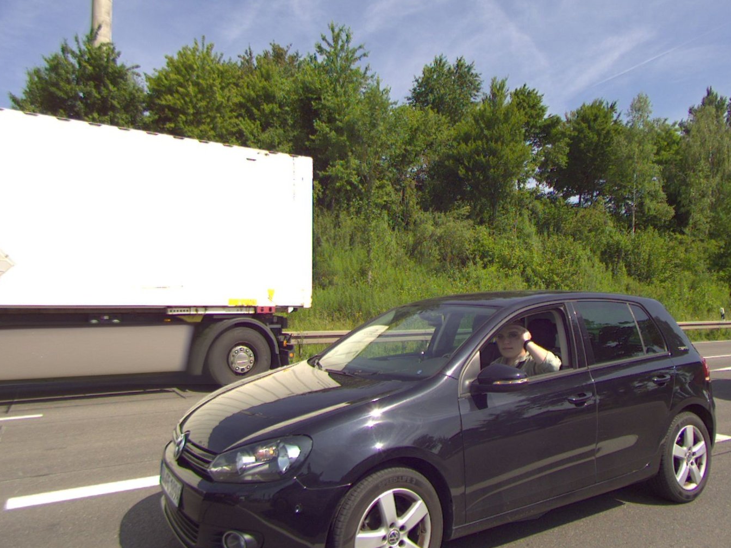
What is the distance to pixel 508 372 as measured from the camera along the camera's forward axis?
3.56 metres

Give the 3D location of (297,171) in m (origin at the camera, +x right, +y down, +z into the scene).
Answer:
(-1.22, -1.77, 9.64)

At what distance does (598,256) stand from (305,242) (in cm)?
3009

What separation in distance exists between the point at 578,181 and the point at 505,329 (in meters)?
45.0

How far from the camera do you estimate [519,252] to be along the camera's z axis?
29.4 metres

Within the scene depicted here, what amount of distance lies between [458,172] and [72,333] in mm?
24365

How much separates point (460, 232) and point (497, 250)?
466cm

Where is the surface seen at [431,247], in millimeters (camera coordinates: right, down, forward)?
(3515, -1307, 28167)

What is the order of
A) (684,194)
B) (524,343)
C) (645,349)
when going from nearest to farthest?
(524,343) < (645,349) < (684,194)

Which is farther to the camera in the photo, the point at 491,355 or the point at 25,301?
the point at 25,301

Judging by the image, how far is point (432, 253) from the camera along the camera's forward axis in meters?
28.1

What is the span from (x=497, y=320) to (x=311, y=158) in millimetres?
7187

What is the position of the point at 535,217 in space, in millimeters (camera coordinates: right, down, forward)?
(12231, -3889, 38534)

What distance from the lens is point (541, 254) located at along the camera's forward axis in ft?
94.8

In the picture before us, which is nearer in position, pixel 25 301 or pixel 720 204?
pixel 25 301

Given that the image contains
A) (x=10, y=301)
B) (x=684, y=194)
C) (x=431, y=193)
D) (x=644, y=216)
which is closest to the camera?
(x=10, y=301)

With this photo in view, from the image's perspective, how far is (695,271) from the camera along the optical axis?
37363mm

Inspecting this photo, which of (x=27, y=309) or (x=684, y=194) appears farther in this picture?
(x=684, y=194)

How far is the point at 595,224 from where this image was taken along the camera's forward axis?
37361mm

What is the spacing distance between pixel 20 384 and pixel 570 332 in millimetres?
9488

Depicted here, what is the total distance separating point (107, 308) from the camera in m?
8.77

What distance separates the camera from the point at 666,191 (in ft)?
148

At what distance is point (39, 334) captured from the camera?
7759 mm
